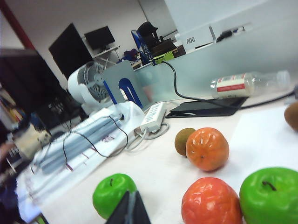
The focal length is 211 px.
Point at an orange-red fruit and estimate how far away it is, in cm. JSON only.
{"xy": [212, 202], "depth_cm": 24.7}
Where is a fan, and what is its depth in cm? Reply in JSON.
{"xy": [90, 84], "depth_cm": 103.8}
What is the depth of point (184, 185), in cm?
39.6
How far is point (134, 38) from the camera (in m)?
1.033
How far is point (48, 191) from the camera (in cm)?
60.8
